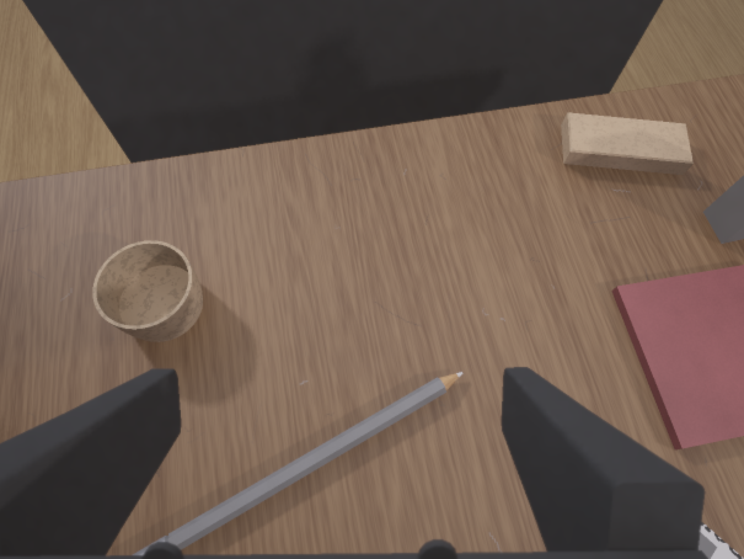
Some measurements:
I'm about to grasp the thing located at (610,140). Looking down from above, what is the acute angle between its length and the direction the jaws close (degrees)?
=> around 5 deg
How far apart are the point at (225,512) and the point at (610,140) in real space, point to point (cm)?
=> around 24.3 cm
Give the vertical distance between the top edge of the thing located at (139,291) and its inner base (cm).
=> around 1.9 cm
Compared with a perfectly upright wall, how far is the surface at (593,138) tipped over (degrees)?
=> around 90 deg
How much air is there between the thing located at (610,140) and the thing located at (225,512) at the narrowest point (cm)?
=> around 12.6 cm
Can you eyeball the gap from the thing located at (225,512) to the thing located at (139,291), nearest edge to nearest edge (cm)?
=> around 6.9 cm
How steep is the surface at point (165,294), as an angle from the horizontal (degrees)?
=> around 0 deg
